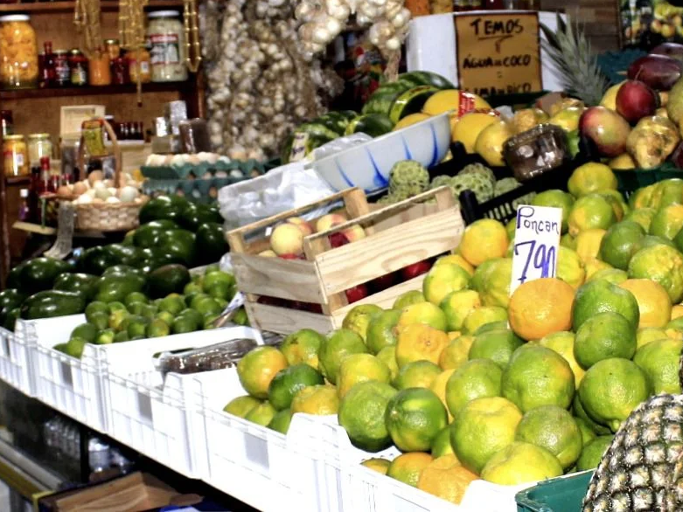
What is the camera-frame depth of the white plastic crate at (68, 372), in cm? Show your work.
Opposite edges: (78, 314), (101, 431)
True size across the line of sight ≈ 34.3 cm
Size in pixels = √((101 - 78)² + (431 - 314)²) = 119 px
Focal length ≈ 1250 px
Depth = focal length · true size / size in pixels = 1250 · 34.3 / 119 = 360.3 cm
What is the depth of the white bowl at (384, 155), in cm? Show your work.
Opposite edges: (323, 180), (450, 129)
True size across the line of sight ≈ 38.5 cm
Size in pixels = √((450 - 323)² + (180 - 129)²) = 137 px
Depth = focal length · true size / size in pixels = 1250 · 38.5 / 137 = 351.3 cm
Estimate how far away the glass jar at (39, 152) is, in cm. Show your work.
Opposite edges: (36, 133), (36, 166)
True size across the line of sight ≈ 19.0 cm
Size in pixels = 166 - 133 = 33 px
Depth = focal length · true size / size in pixels = 1250 · 19.0 / 33 = 719.7 cm
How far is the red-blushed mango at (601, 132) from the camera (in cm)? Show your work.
Opposite edges: (585, 110), (626, 151)
True size across the line of sight ≈ 15.1 cm
Size in pixels = √((626 - 585)² + (151 - 110)²) = 58 px
Depth = focal length · true size / size in pixels = 1250 · 15.1 / 58 = 325.4 cm
